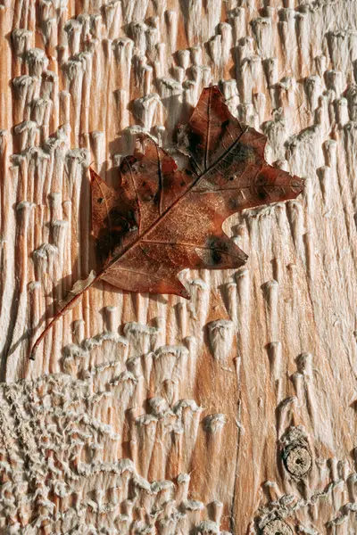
Operator: In the real world, how long is the leaf stem at x=59, y=316? (in centimeters) Round it.
Robot: My estimate is 5 cm.
Operator: The knot in wood at x=298, y=461 — how wide is it in reality? (in centimeters) Round it.
Robot: Just about 1 cm.
